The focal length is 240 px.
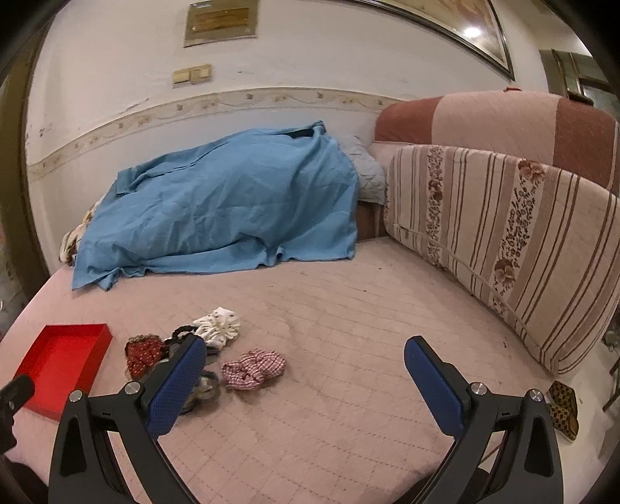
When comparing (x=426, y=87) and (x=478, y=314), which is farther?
(x=426, y=87)

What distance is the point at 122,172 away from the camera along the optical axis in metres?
0.73

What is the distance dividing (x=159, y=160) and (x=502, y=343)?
1.24 m

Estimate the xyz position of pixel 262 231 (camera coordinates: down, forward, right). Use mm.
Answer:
(-106, 668, -125)

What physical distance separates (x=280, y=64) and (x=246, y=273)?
35.21 inches

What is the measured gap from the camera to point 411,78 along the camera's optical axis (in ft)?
2.78

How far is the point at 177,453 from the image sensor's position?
0.646ft

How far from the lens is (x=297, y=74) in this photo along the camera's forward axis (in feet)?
2.53

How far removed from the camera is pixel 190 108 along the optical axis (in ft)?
2.41

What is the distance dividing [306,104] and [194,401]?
106.4 cm

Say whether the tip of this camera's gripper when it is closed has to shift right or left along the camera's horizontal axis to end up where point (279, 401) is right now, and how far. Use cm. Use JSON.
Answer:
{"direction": "left", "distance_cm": 3.7}

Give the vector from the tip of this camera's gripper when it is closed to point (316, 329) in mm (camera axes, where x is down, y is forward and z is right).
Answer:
(74, 295, 19)

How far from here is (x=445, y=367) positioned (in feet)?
0.25

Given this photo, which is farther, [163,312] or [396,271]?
[396,271]

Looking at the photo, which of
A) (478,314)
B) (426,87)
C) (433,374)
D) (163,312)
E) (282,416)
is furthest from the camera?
(426,87)

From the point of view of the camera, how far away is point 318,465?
0.20 meters

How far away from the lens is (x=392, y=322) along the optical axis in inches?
16.82

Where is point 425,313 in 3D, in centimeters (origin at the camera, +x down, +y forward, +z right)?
(9.2, 44.0, 24.5)

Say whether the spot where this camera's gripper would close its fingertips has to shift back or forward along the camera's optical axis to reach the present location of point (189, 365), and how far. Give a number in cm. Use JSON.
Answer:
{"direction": "back", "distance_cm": 4.2}

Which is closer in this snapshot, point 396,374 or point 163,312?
point 396,374

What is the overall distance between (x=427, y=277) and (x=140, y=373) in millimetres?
663

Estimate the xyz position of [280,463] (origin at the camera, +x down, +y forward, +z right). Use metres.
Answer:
(0.224, 0.205, -0.029)

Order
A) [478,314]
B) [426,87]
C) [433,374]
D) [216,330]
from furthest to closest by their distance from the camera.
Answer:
[426,87], [478,314], [216,330], [433,374]

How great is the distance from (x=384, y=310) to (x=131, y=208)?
0.85 m

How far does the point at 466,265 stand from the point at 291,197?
0.50 m

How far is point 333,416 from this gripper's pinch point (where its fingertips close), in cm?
20.9

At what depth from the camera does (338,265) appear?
640 mm
